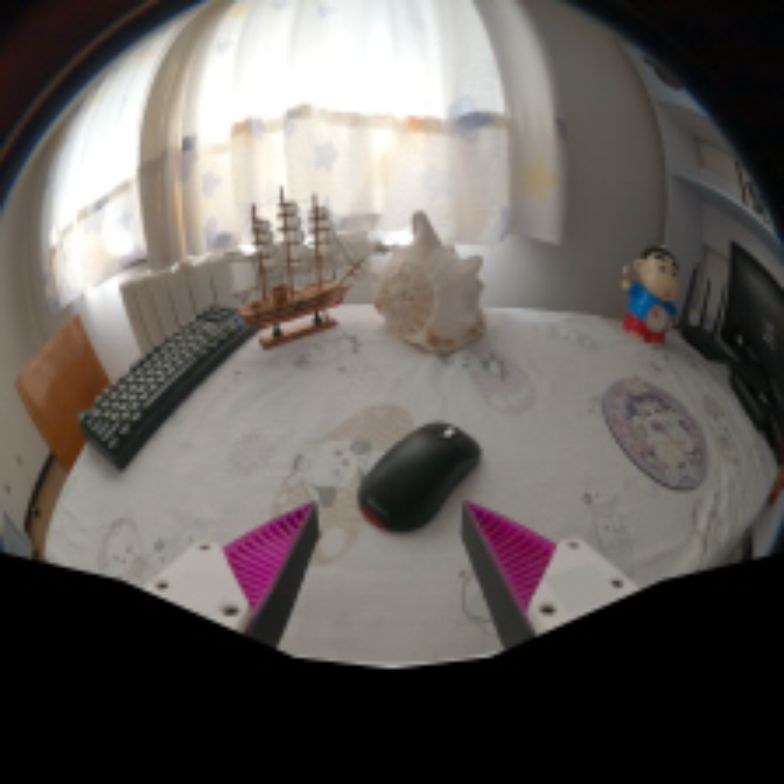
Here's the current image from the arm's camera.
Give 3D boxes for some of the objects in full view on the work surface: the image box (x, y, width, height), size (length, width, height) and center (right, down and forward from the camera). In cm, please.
- black computer mouse: [357, 424, 123, 108]; [10.9, 6.2, 3.0]; [2.3, 7.2, 25.4] cm

